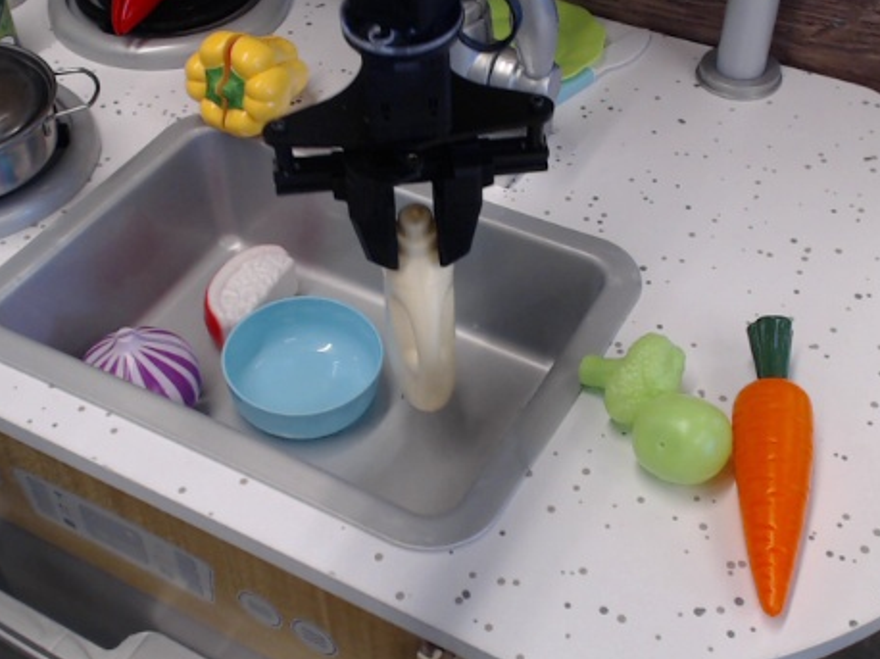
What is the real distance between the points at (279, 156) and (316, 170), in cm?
1.4
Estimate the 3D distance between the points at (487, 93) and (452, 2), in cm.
4.9
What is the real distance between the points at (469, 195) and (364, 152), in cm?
4.1
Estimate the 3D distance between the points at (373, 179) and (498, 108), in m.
0.051
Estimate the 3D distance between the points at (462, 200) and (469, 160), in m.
0.016
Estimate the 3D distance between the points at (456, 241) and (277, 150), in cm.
7.7
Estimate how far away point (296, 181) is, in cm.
42.0
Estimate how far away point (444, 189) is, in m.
0.419
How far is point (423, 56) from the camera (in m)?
0.365
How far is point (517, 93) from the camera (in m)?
0.416
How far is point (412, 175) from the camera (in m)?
0.425
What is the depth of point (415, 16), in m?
0.358
